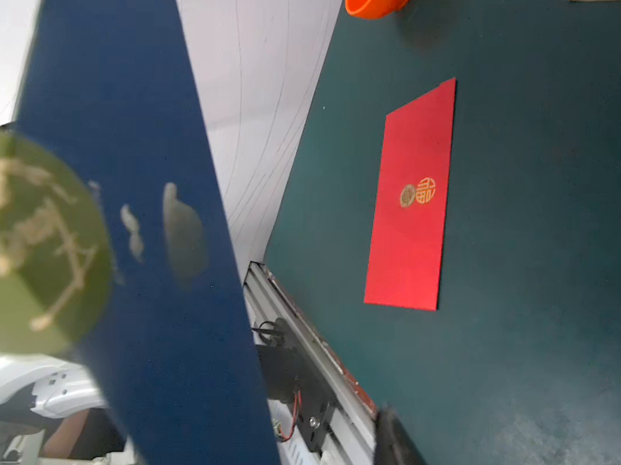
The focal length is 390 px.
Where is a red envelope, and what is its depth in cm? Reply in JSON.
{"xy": [409, 221], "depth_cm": 39.9}
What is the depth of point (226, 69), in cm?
68.7
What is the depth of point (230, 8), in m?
0.67
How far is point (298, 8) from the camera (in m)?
0.70
